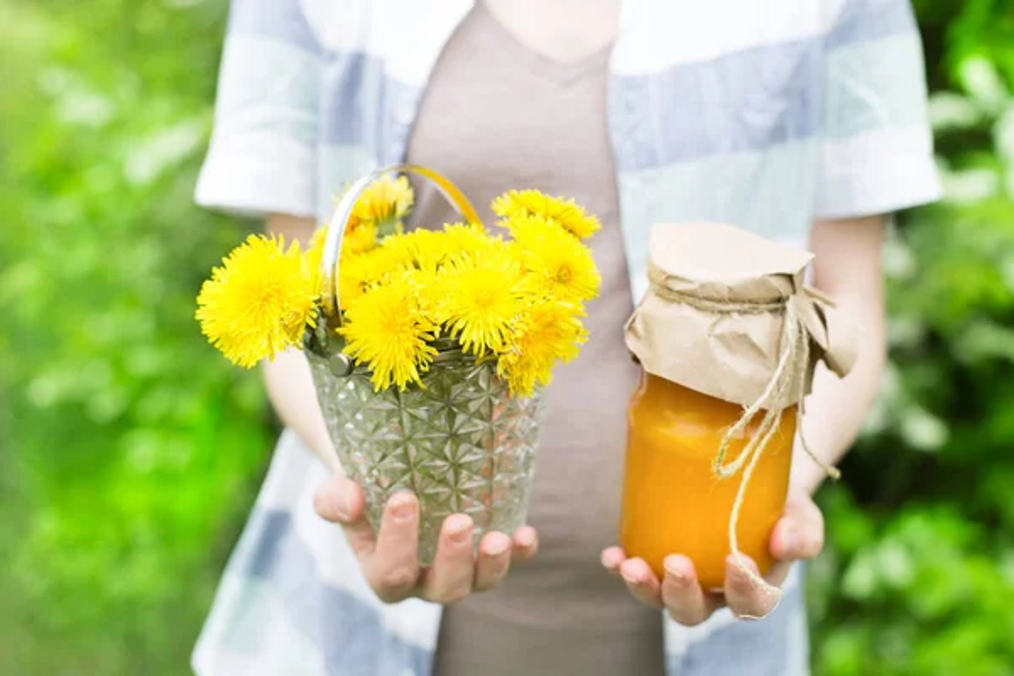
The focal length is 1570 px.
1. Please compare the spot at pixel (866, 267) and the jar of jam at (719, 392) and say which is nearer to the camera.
The jar of jam at (719, 392)
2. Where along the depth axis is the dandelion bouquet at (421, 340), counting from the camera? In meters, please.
Roughly 0.647 meters
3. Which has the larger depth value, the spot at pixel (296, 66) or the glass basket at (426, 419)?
The spot at pixel (296, 66)
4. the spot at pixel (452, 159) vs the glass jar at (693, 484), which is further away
The spot at pixel (452, 159)
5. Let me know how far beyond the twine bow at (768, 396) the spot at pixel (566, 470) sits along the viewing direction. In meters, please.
Roughly 0.150 meters
